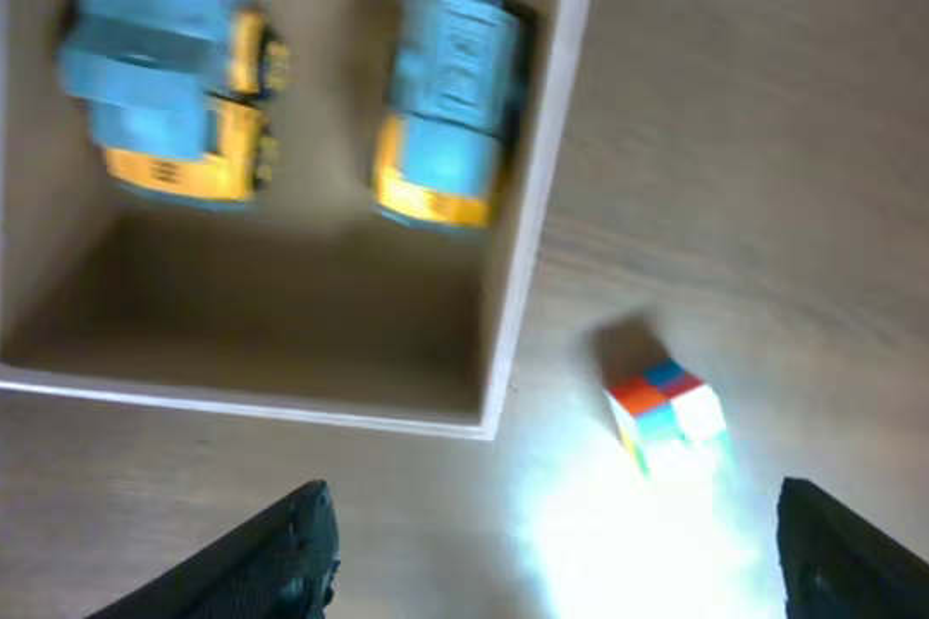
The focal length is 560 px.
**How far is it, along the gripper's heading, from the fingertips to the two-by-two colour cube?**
approx. 7.6 inches

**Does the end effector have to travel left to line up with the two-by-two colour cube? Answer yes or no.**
no

